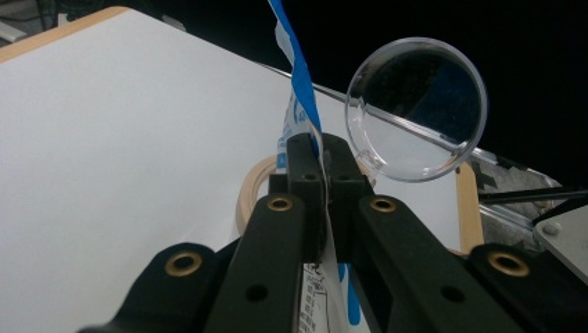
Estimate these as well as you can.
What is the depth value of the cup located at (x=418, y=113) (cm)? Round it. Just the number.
18
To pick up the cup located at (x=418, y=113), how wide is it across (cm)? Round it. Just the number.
8
